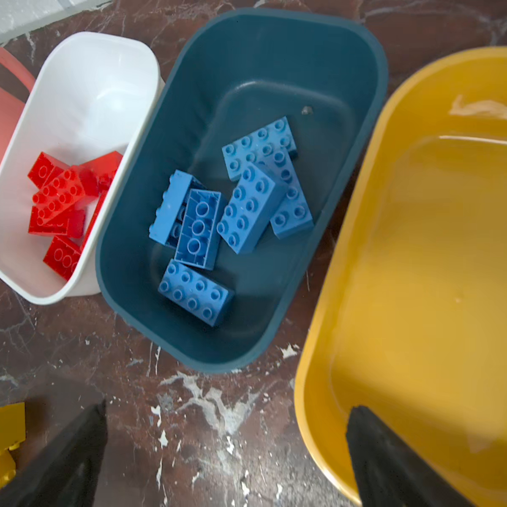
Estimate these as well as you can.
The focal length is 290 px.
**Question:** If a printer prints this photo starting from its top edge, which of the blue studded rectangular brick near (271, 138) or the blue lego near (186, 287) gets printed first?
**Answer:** the blue studded rectangular brick

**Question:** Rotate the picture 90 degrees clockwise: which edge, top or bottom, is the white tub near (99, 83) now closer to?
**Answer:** top

